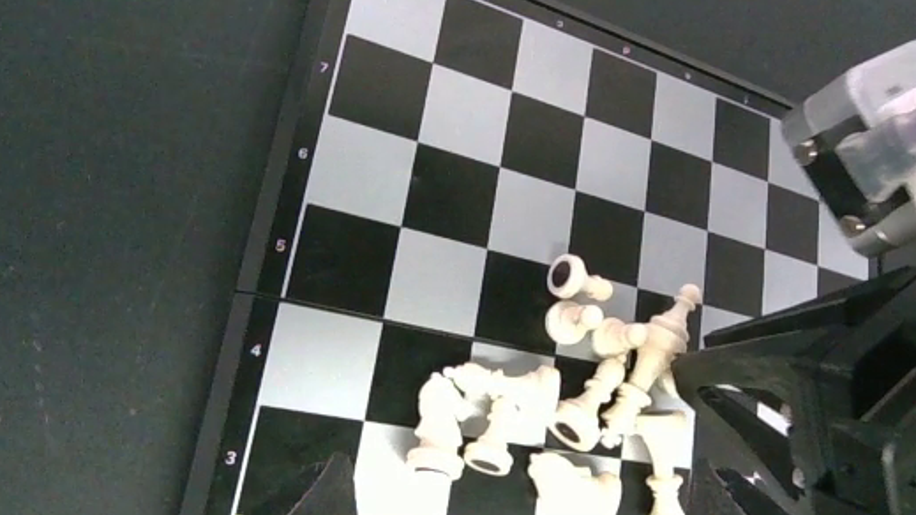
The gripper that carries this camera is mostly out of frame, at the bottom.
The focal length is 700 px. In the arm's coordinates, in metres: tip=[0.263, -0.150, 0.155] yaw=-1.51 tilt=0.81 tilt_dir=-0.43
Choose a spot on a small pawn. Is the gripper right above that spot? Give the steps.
Small pawn: at (443, 408)
Spot straight below the gripper: (326, 461)
Offset right in the image ~ 0.031 m
Offset up in the image ~ 0.018 m
Image right, in the arm's axes = (cos(yaw), sin(yaw)) = (cos(-1.51), sin(-1.51)) = (0.061, -0.998)
Image up, in the arm's axes = (-sin(yaw), cos(yaw)) = (0.998, 0.061)
Move = offset right * image right + offset up * image up = 0.031 * (0.061, -0.998) + 0.018 * (0.998, 0.061) = (0.020, -0.030) m
New position = tip + move = (0.263, -0.150) + (0.020, -0.030) = (0.283, -0.180) m
Distance to move = sqrt(0.020**2 + (-0.030)**2) = 0.036 m
Lined up (within 0.02 m)? 0.036 >= 0.02, so no
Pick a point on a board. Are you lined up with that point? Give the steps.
Board: at (475, 134)
Spot straight below the gripper: (326, 461)
Offset right in the image ~ 0.041 m
Offset up in the image ~ 0.116 m
Image right, in the arm's axes = (cos(yaw), sin(yaw)) = (cos(-1.51), sin(-1.51)) = (0.061, -0.998)
Image up, in the arm's axes = (-sin(yaw), cos(yaw)) = (0.998, 0.061)
Move = offset right * image right + offset up * image up = 0.041 * (0.061, -0.998) + 0.116 * (0.998, 0.061) = (0.118, -0.034) m
New position = tip + move = (0.263, -0.150) + (0.118, -0.034) = (0.381, -0.184) m
Distance to move = sqrt(0.118**2 + (-0.034)**2) = 0.123 m
Lined up (within 0.02 m)? 0.123 >= 0.02, so no
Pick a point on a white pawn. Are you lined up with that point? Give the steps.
White pawn: at (570, 321)
Spot straight below the gripper: (326, 461)
Offset right in the image ~ 0.074 m
Offset up in the image ~ 0.048 m
Image right, in the arm's axes = (cos(yaw), sin(yaw)) = (cos(-1.51), sin(-1.51)) = (0.061, -0.998)
Image up, in the arm's axes = (-sin(yaw), cos(yaw)) = (0.998, 0.061)
Move = offset right * image right + offset up * image up = 0.074 * (0.061, -0.998) + 0.048 * (0.998, 0.061) = (0.052, -0.071) m
New position = tip + move = (0.263, -0.150) + (0.052, -0.071) = (0.315, -0.221) m
Distance to move = sqrt(0.052**2 + (-0.071)**2) = 0.088 m
Lined up (within 0.02 m)? 0.088 >= 0.02, so no
